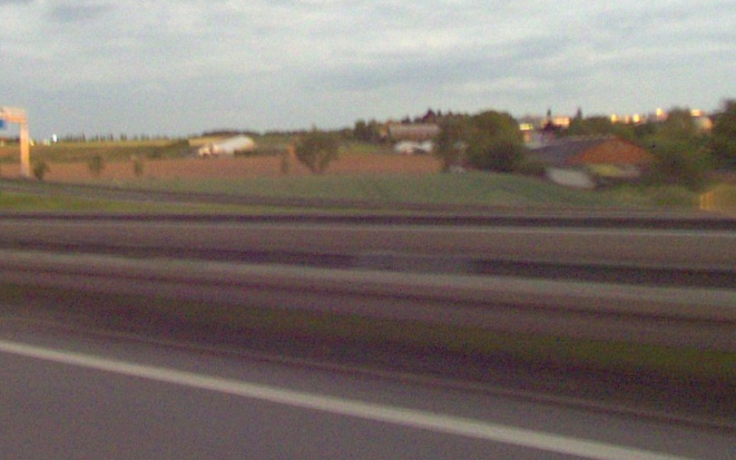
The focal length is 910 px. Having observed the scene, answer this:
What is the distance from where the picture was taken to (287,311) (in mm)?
7957

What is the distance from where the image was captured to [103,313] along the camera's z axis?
1049cm

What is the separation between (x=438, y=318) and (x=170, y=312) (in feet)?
12.0

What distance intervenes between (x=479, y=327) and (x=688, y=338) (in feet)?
4.83

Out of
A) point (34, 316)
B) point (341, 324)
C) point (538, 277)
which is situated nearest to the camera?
point (341, 324)

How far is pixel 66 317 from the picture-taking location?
35.9 ft

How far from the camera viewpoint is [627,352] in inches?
288

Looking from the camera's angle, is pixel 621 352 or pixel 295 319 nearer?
pixel 621 352

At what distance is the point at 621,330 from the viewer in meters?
6.42

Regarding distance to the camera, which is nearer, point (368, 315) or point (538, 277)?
point (368, 315)

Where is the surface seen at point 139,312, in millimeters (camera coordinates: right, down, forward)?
(-2616, 923, 10103)

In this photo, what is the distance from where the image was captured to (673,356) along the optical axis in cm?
723

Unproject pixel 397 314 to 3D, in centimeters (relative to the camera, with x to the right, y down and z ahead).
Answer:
(21, 65, 738)

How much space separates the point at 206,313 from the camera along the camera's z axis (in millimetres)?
9994

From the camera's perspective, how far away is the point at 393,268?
1106 cm

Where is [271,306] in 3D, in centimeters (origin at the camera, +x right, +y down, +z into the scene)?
(-88, 66, 808)

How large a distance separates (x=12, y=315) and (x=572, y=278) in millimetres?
6786

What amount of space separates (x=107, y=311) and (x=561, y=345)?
17.6 ft

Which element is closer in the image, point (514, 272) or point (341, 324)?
point (341, 324)

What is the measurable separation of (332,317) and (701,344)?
114 inches

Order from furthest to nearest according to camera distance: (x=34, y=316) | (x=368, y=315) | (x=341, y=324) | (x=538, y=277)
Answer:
(x=34, y=316), (x=538, y=277), (x=341, y=324), (x=368, y=315)

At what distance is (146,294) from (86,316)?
199cm

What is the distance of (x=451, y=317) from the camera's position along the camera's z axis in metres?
7.10
